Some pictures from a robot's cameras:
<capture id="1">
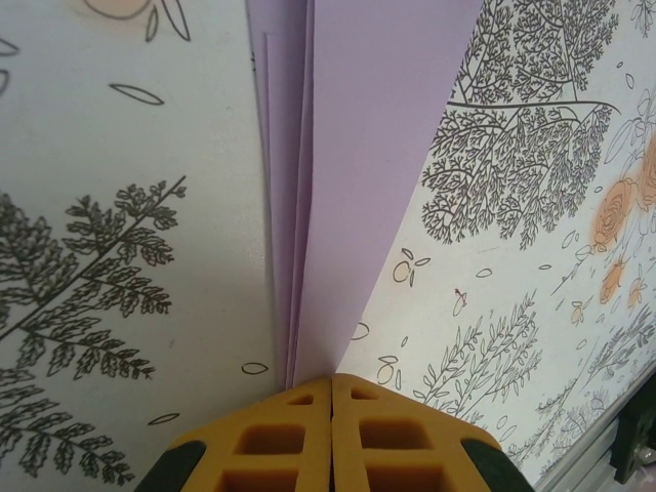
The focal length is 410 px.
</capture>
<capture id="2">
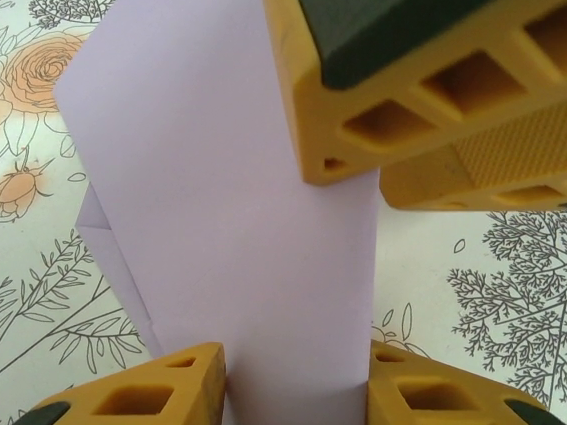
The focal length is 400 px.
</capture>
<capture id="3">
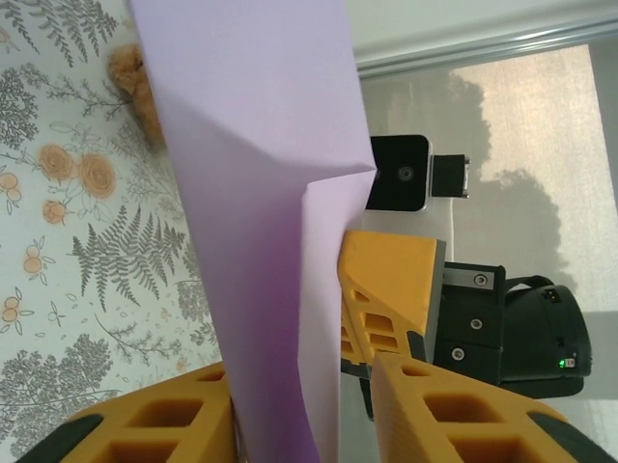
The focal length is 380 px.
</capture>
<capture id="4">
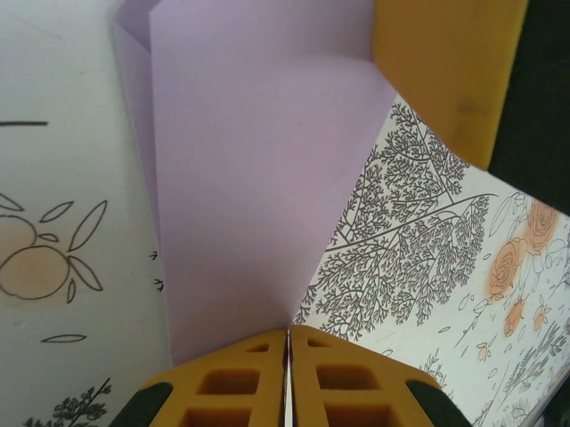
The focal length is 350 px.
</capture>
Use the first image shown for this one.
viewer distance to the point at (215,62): 6.0 centimeters
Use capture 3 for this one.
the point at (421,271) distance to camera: 12.5 centimeters
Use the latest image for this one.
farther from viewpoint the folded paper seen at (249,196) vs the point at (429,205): The point at (429,205)
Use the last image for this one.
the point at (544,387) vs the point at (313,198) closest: The point at (313,198)
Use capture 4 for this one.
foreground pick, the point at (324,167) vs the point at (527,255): The point at (324,167)
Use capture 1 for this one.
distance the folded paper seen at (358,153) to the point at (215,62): 3.1 centimeters
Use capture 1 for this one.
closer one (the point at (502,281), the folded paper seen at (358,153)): The folded paper seen at (358,153)
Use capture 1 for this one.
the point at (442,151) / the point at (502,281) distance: 5.4 centimeters
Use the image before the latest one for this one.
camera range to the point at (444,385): 7.2 centimeters
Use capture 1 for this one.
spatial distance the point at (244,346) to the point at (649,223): 20.4 centimeters
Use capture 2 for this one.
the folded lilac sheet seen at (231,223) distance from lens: 9.4 centimeters
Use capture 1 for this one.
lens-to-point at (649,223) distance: 18.8 centimeters
